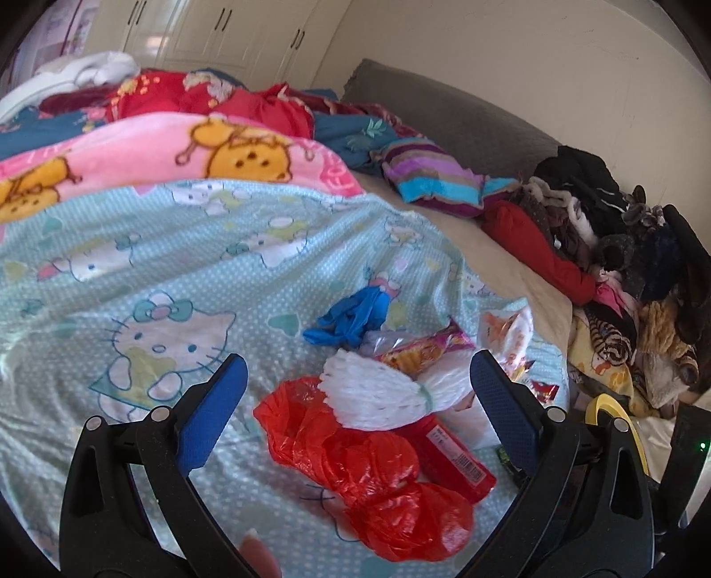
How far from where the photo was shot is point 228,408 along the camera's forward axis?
0.284 feet

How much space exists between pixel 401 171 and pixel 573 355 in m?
0.840

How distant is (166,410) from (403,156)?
0.772 m

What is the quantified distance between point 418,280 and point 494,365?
0.928 feet

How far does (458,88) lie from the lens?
1.498 m

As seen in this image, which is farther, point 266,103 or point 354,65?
point 354,65

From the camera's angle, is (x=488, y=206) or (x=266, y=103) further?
(x=488, y=206)

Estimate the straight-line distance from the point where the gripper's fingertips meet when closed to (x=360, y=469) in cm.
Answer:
6.1

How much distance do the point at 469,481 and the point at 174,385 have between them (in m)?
0.212

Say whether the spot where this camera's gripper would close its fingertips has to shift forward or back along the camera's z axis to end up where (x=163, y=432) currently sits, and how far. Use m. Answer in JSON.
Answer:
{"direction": "back", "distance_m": 0.079}

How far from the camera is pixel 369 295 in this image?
0.761 ft

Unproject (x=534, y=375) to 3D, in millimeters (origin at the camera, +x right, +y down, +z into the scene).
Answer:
(249, 128, 306)

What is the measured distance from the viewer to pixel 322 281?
0.953ft

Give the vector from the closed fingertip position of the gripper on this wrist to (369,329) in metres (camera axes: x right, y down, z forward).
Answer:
(0.012, 0.004, 0.096)

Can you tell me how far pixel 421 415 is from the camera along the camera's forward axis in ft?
0.492

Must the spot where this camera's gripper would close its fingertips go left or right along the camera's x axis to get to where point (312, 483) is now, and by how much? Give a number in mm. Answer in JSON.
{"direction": "left", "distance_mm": 26}

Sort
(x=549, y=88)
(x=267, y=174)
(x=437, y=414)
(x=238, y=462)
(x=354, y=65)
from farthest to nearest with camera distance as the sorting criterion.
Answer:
(x=354, y=65) > (x=549, y=88) > (x=267, y=174) > (x=437, y=414) > (x=238, y=462)

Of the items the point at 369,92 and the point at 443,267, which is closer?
the point at 443,267

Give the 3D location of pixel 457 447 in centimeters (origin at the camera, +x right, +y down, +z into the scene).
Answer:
(7.2, 11.6, 15.8)

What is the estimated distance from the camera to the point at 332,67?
84.45 inches

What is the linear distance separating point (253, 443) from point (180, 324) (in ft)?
0.348

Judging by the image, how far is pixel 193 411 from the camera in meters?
0.064

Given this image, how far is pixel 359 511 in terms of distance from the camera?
102 mm

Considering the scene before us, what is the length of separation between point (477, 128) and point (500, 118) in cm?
17.9

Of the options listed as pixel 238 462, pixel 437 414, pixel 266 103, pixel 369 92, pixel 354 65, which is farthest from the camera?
pixel 354 65

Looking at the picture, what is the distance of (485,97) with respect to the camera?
139.9 cm

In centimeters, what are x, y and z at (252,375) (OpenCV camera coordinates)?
(-7.4, 6.7, 18.1)
